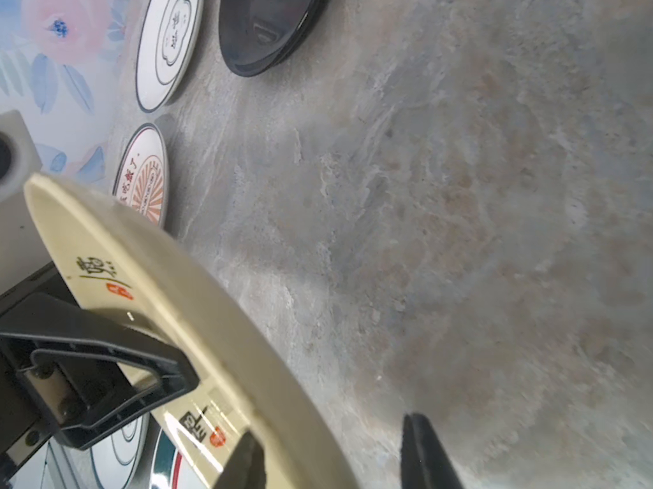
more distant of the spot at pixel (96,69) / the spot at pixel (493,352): spot at pixel (96,69)
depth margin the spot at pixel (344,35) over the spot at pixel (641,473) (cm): 12.3
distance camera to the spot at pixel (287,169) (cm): 29.3
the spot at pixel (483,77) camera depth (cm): 18.8
